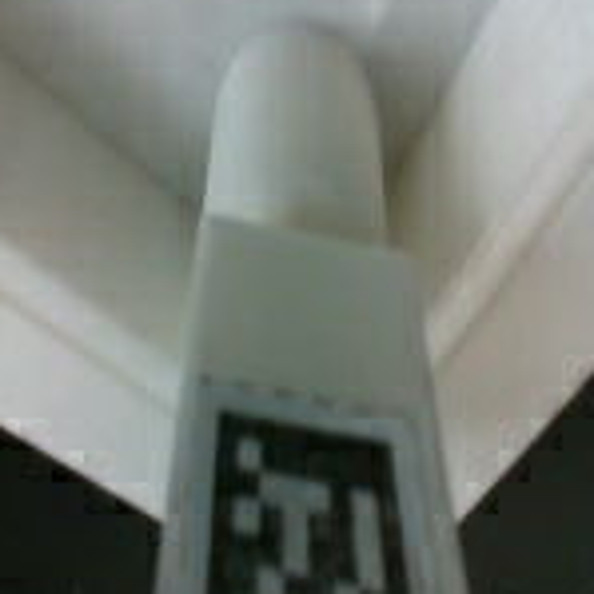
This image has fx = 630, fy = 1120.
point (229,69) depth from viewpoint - 5 in.
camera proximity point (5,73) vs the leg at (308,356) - The leg at (308,356).
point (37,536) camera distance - 7 in.
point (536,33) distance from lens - 4 in.
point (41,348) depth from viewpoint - 4 in.
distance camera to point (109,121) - 5 in.
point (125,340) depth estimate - 4 in.
